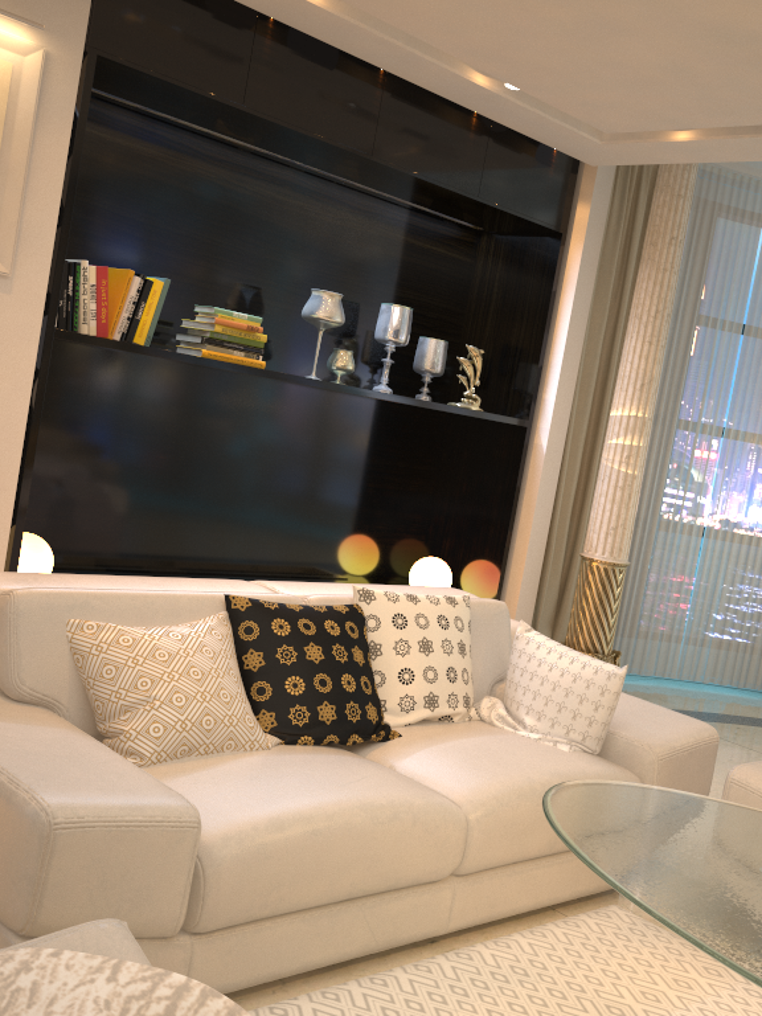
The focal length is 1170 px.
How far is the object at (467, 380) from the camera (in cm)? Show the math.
Edges: (474, 346), (465, 407)
Physical size ≈ 29.3 cm
Apparent size = sqrt((474 - 465)^2 + (407 - 346)^2) = 62 px
Distance = focal length * physical size / apparent size = 1170 * 29.3 / 62 = 552.9 cm
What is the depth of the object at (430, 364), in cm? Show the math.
Edges: (434, 338), (422, 400)
Physical size ≈ 30.8 cm
Apparent size = sqrt((434 - 422)^2 + (400 - 338)^2) = 63 px
Distance = focal length * physical size / apparent size = 1170 * 30.8 / 63 = 572.0 cm
